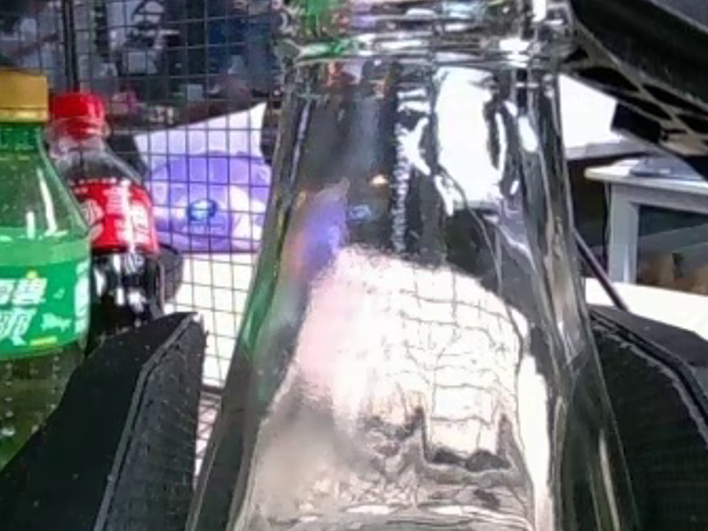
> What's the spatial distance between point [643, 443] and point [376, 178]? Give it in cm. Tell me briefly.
Straight-line distance, point [643, 443] to point [376, 178]: 3.7 cm.
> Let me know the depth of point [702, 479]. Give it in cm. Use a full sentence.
Point [702, 479] appears at a camera distance of 7.2 cm.
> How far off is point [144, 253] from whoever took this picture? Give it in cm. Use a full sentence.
Measured from the camera, point [144, 253] is 38.2 cm away.
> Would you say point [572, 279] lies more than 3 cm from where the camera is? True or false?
true
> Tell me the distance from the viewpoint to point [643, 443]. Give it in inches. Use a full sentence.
Point [643, 443] sits 3.2 in from the camera.
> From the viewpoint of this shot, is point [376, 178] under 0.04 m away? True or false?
false
